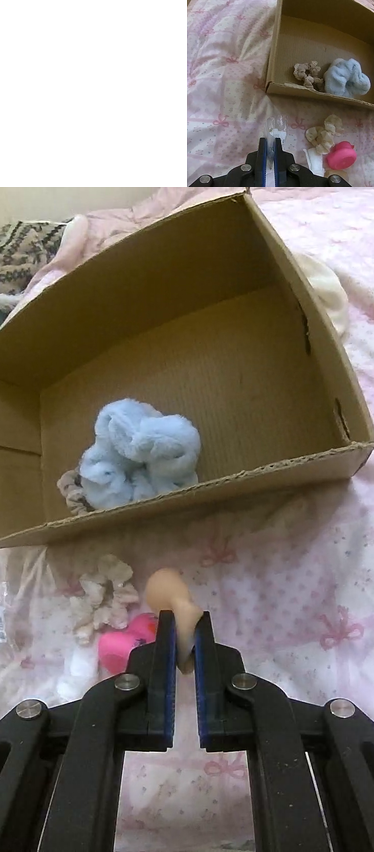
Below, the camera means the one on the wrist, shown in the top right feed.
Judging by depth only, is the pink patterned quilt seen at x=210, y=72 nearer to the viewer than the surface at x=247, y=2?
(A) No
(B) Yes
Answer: (B) Yes
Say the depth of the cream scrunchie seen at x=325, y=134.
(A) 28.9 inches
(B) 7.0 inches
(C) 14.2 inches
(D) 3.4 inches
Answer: (B) 7.0 inches
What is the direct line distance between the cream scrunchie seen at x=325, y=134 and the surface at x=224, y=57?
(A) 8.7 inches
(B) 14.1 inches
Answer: (A) 8.7 inches
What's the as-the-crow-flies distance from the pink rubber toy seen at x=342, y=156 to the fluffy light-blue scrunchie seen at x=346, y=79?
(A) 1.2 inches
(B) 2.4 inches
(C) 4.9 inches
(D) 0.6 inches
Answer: (C) 4.9 inches
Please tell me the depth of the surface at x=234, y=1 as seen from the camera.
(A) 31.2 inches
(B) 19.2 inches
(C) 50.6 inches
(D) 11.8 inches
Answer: (D) 11.8 inches
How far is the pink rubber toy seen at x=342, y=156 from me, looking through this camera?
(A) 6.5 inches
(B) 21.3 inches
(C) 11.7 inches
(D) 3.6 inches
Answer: (A) 6.5 inches
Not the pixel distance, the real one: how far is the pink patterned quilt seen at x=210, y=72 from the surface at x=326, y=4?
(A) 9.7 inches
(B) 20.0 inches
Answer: (A) 9.7 inches
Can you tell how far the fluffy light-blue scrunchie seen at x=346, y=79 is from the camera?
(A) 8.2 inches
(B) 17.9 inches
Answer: (A) 8.2 inches
